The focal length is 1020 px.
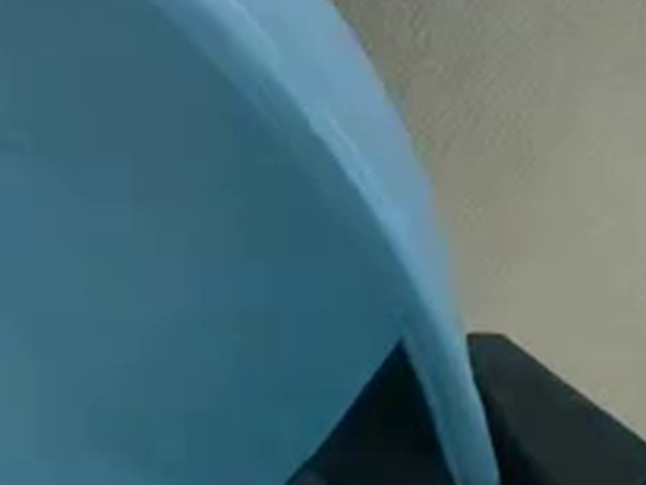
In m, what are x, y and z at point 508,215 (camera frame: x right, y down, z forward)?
(0.035, -0.005, 0.191)

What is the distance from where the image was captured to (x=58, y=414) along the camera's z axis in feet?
0.471

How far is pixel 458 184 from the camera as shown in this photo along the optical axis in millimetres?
189

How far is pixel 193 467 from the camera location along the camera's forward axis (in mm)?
137

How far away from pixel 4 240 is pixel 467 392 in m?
0.077

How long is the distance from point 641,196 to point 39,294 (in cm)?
10.8

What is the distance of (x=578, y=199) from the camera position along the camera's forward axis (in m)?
0.187

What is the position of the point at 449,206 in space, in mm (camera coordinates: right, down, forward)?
(24, -7, 192)

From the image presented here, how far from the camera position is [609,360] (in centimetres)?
20.2

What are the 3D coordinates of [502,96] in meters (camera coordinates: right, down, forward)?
(0.032, -0.026, 0.180)

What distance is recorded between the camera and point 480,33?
0.576 feet

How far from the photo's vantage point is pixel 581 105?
0.178 meters

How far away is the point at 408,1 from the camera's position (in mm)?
175

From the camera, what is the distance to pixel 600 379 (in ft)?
0.671
